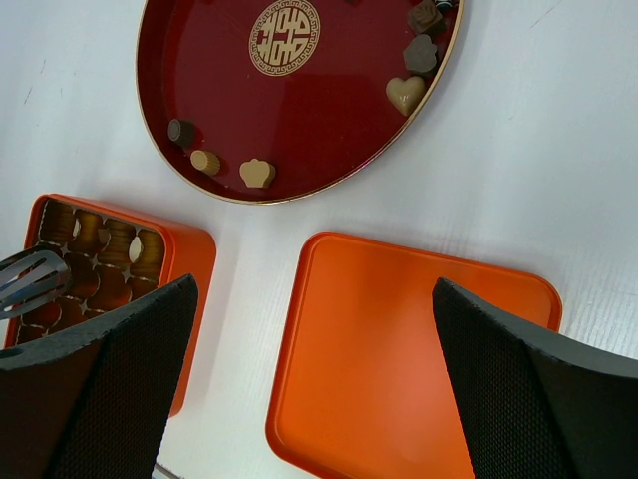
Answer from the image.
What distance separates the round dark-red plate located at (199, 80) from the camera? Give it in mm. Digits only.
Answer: 374
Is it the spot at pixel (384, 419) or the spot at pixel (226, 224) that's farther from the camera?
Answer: spot at pixel (226, 224)
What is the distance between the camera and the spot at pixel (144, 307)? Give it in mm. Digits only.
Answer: 108
